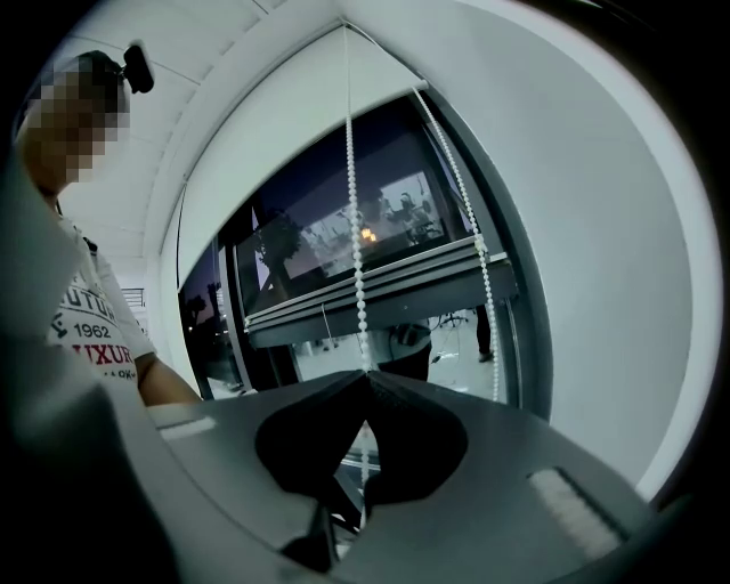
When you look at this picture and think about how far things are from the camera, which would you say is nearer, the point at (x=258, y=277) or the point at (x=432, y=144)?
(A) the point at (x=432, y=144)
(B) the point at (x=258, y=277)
A
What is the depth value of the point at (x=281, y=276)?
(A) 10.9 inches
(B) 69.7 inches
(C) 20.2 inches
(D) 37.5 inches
C
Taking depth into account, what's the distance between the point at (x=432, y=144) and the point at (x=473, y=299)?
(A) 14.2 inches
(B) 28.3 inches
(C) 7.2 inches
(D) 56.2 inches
A
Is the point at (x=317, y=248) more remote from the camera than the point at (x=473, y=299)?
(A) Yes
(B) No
A
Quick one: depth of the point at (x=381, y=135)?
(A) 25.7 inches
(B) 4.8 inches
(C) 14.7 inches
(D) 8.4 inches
C
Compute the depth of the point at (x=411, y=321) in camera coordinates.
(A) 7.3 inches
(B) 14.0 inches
B
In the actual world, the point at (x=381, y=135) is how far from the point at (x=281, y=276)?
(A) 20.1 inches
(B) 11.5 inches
A
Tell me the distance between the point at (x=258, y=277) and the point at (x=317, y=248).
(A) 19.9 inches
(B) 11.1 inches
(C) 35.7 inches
B
